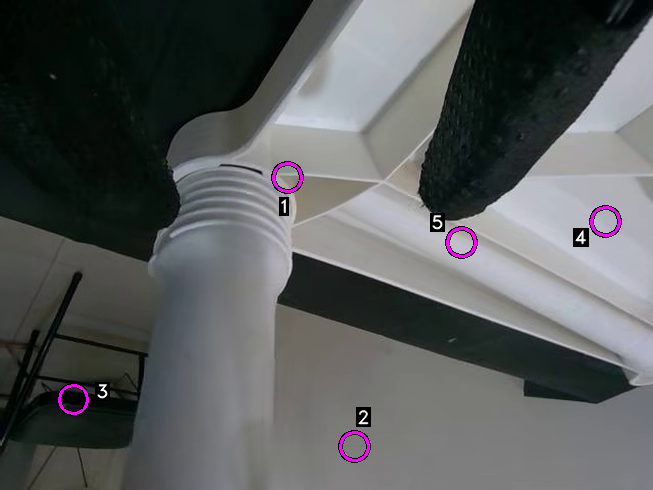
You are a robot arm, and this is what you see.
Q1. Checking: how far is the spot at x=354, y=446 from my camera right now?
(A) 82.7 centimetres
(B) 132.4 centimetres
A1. (A) 82.7 centimetres

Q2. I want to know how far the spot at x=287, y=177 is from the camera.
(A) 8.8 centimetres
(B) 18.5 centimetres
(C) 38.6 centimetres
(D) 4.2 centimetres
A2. (B) 18.5 centimetres

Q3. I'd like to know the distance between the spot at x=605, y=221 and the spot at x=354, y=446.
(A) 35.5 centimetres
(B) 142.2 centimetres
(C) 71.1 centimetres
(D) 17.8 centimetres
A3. (C) 71.1 centimetres

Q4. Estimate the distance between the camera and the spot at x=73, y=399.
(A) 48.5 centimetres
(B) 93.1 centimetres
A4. (B) 93.1 centimetres

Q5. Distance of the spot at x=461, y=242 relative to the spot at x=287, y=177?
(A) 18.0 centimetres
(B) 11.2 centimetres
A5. (B) 11.2 centimetres

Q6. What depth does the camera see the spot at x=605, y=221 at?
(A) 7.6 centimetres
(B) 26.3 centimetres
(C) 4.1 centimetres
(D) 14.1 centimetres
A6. (B) 26.3 centimetres

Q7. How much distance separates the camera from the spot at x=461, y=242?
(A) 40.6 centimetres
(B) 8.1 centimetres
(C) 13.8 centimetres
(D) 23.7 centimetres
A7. (D) 23.7 centimetres

